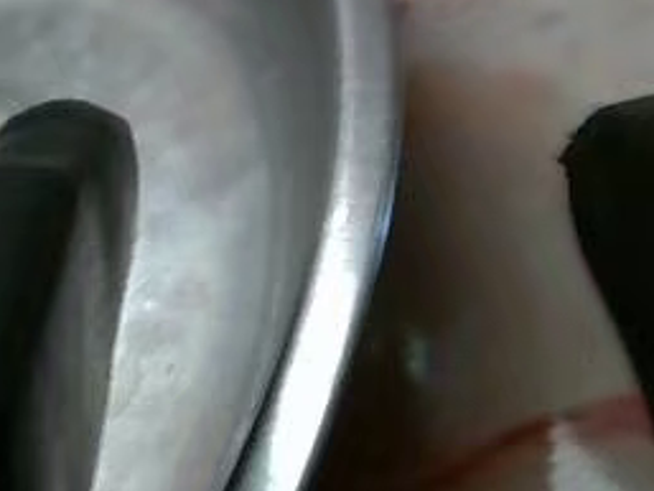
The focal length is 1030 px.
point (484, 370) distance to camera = 112 mm.
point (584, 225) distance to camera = 111 mm.
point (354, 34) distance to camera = 105 mm.
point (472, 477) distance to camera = 107 mm.
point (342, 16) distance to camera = 108 mm.
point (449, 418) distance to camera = 111 mm.
